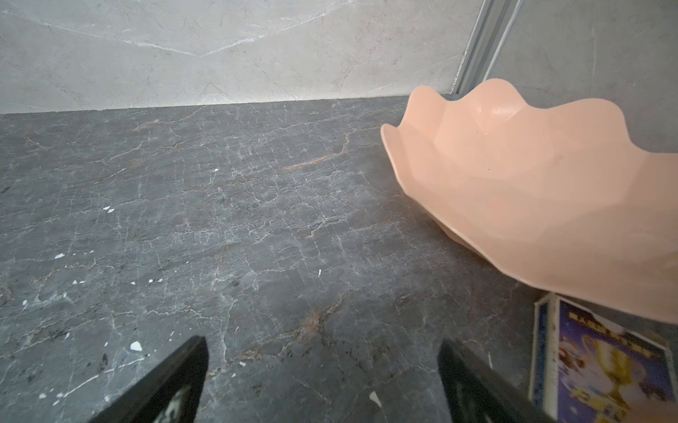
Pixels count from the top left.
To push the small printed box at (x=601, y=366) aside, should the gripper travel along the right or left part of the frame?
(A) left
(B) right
B
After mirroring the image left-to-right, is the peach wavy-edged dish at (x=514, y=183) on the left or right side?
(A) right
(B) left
B
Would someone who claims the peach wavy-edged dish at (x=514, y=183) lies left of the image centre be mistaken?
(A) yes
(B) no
A
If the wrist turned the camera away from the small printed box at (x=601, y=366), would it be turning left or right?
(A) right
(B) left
B
